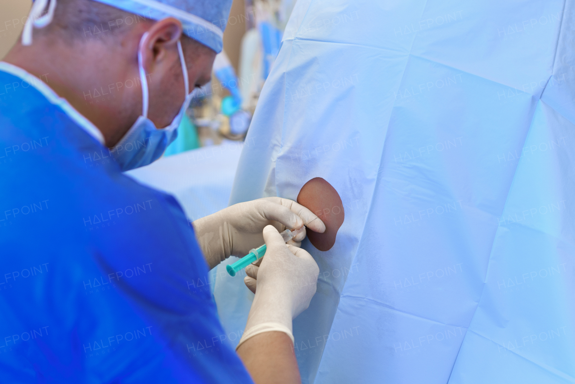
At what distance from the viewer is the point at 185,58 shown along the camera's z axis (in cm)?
62

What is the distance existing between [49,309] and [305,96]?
654 mm

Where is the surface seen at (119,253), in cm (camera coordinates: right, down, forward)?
(-22, 8, 48)

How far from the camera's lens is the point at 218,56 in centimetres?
242

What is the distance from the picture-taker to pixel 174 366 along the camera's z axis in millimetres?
493

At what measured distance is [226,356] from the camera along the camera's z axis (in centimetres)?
54

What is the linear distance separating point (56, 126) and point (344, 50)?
569 millimetres

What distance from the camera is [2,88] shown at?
503 millimetres

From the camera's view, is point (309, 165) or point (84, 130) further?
point (309, 165)

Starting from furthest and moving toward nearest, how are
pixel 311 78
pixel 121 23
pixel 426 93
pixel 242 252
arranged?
pixel 242 252 → pixel 311 78 → pixel 426 93 → pixel 121 23

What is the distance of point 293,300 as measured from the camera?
0.76m

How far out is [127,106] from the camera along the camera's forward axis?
60 centimetres

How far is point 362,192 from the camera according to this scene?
0.79 metres

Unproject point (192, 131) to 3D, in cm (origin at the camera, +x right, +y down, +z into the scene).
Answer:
(-65, -42, 261)

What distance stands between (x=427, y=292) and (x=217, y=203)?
95 centimetres

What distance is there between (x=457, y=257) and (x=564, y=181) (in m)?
0.24

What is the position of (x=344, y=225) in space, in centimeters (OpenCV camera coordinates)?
(13, 7, 83)

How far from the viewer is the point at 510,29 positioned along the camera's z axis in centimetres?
70

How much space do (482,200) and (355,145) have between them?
27 cm

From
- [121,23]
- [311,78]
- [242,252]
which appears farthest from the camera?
[242,252]

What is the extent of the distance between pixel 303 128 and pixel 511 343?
24.2 inches

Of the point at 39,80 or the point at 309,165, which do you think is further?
the point at 309,165
